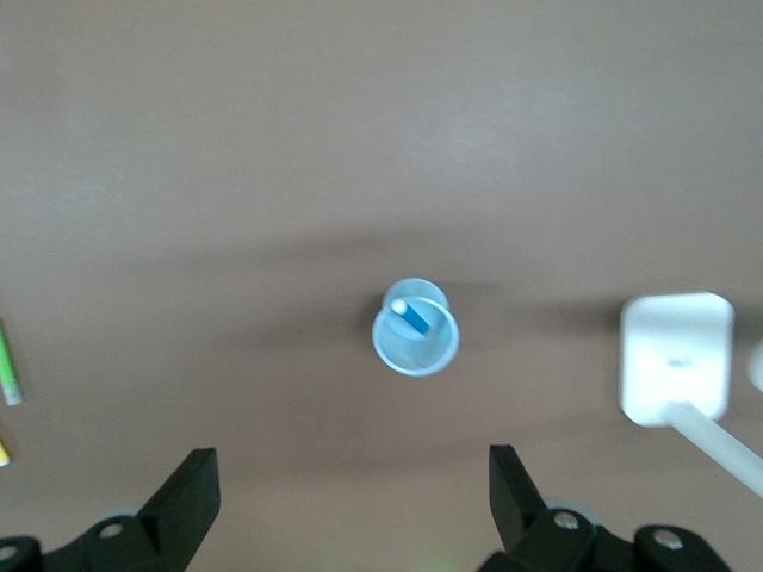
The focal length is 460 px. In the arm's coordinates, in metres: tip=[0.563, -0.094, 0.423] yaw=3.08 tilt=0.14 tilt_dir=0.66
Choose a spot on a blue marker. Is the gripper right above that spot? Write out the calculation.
Blue marker: pixel (401, 306)
Where the gripper would land: (408, 264)
Offset right in the image ≈ -0.003 m
Offset up in the image ≈ -0.027 m
Image right, in the arm's axes = (cos(yaw), sin(yaw)) = (cos(3.08), sin(3.08)) = (-0.998, 0.062)
Image up, in the arm's axes = (-sin(yaw), cos(yaw)) = (-0.062, -0.998)
Move = offset right · image right + offset up · image up = -0.003 · (-0.998, 0.062) + (-0.027) · (-0.062, -0.998) = (0.005, 0.027) m
Target = tip + move = (0.563, -0.094) + (0.005, 0.027) = (0.568, -0.067) m
Length of the move = √(0.005² + 0.027²) = 0.027 m
Lined up (within 0.02 m)? 0.027 ≥ 0.02, so no
